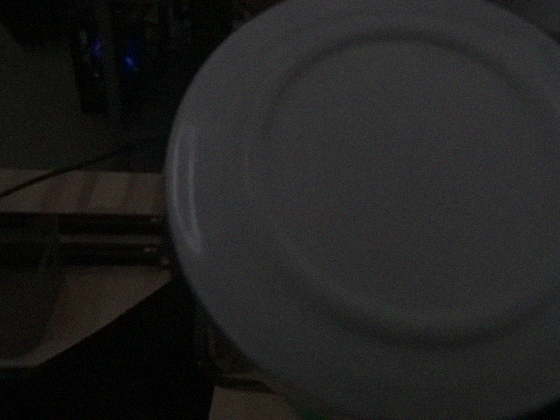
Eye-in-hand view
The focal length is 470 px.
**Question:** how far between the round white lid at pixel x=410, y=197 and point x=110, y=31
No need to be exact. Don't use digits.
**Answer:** seventy-seven inches

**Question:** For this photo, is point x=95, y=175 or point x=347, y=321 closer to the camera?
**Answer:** point x=347, y=321

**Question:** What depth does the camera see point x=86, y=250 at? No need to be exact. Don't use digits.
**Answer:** twenty-three inches

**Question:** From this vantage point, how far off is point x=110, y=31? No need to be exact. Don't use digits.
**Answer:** sixty-nine inches

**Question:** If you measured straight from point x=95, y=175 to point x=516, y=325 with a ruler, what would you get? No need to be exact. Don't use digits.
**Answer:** thirty inches

